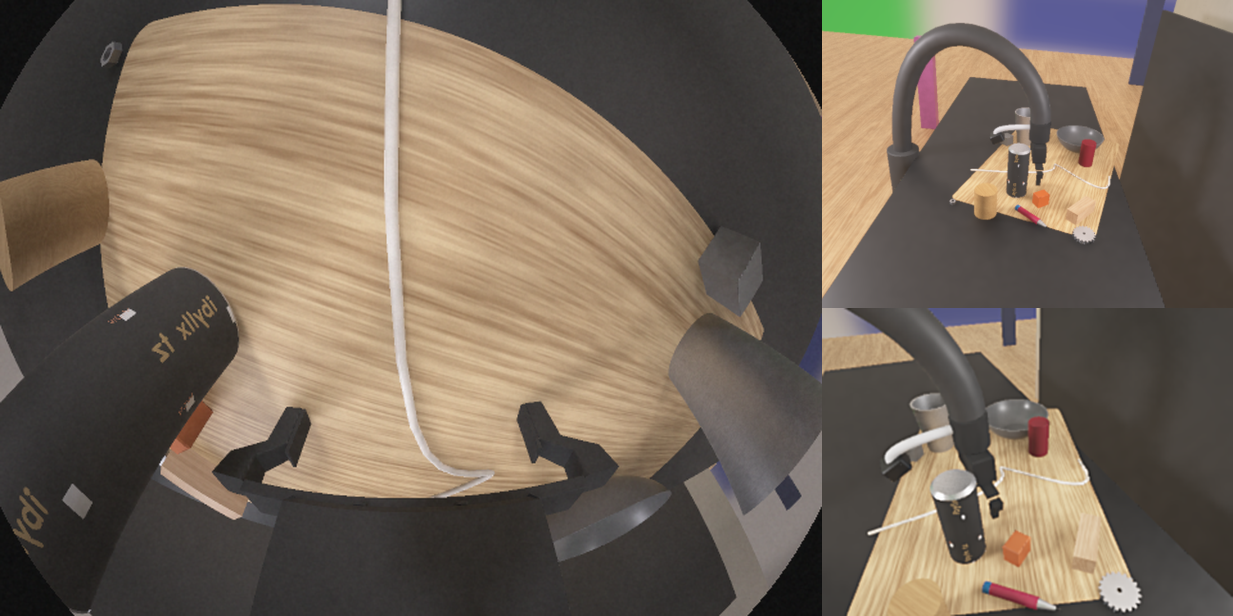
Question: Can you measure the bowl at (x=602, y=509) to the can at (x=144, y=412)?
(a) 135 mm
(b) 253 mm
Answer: b

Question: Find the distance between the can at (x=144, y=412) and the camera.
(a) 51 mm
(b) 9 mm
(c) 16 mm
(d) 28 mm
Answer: a

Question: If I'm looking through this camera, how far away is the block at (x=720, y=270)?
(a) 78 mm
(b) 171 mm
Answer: a

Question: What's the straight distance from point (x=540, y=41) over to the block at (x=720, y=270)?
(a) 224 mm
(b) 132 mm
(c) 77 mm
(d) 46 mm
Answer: b

